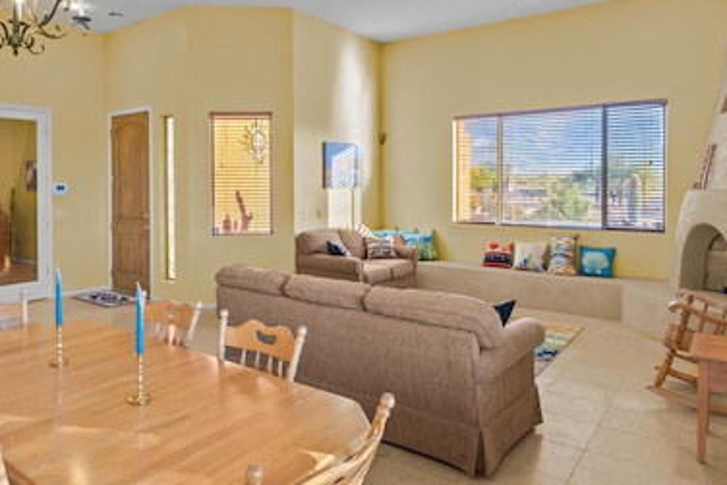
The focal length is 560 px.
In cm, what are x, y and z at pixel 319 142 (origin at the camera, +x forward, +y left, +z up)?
(697, 57, 127)

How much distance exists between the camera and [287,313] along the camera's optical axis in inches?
142

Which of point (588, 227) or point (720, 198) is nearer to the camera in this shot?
point (720, 198)

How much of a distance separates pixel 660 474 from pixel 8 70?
272 inches

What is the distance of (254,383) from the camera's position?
6.94ft

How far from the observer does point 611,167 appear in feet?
22.7

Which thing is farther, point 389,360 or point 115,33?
point 115,33

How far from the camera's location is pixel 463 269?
23.8 ft

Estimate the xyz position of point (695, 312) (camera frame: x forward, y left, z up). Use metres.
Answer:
(4.28, -2.20, -0.44)

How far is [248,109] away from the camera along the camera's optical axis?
6275 millimetres

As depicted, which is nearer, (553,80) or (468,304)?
(468,304)

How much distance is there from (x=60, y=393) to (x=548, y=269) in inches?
238

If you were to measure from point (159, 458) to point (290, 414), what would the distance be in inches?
18.3

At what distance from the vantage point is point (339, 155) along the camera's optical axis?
7.32m

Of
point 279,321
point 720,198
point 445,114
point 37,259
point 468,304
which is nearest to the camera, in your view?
point 468,304

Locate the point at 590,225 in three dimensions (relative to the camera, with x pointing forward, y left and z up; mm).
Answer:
(7111, -2603, 246)

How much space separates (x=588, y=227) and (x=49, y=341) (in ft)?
20.3

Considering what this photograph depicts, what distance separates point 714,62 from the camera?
20.5ft

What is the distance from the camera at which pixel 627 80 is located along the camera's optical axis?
668cm

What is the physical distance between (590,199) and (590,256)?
2.25 feet

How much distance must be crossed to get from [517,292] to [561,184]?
4.72ft

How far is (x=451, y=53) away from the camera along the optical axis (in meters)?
7.68

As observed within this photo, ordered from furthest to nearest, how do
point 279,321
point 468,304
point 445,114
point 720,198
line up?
point 445,114
point 720,198
point 279,321
point 468,304
